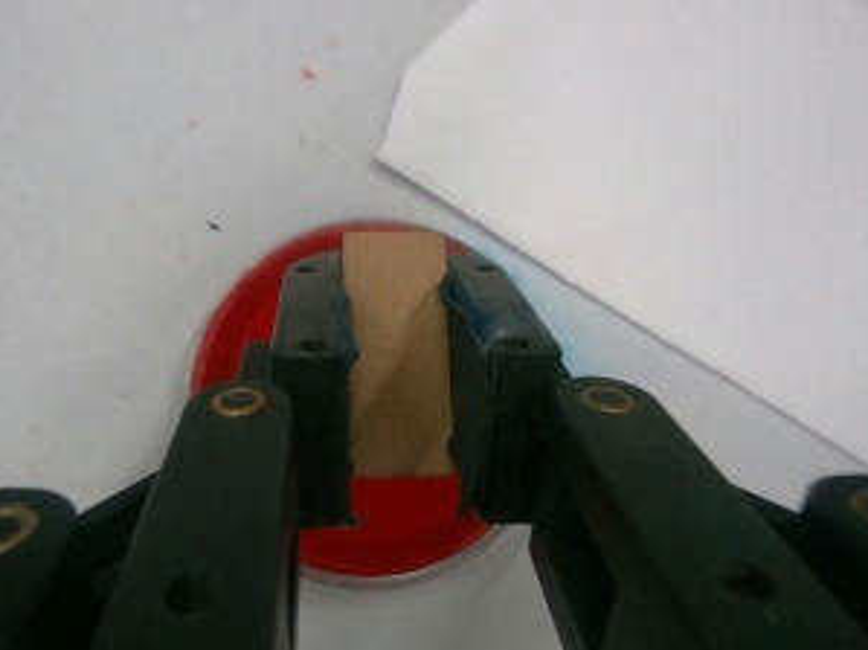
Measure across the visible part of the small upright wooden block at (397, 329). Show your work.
True size ≈ 3.9 cm
Opposite edges: (395, 230), (401, 473)
Apparent size = √((401 - 395)² + (473 - 230)²) = 243 px
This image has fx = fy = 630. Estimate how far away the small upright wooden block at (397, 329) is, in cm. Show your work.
Depth = focal length · true size / apparent size = 630 · 3.9 / 243 = 10.1 cm
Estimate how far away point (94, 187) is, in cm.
16.3
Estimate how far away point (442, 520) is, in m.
0.13
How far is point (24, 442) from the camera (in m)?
0.15
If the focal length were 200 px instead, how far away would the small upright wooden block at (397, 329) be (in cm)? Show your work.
Depth = focal length · true size / apparent size = 200 · 3.9 / 243 = 3.2 cm
